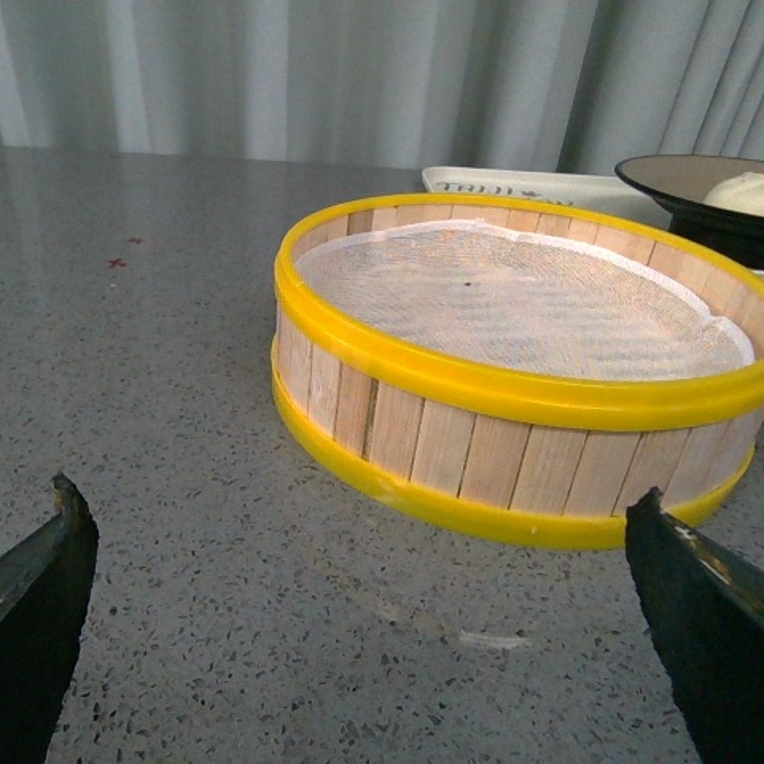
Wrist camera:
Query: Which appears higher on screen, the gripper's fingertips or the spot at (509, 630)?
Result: the gripper's fingertips
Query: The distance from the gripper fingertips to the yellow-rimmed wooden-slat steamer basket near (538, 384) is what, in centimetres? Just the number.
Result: 11.5
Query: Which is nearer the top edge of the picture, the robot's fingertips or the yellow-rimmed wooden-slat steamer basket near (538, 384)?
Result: the yellow-rimmed wooden-slat steamer basket near (538, 384)
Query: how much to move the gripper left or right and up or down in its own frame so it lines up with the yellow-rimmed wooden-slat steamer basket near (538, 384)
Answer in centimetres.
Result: 6.5 right, 2.6 down
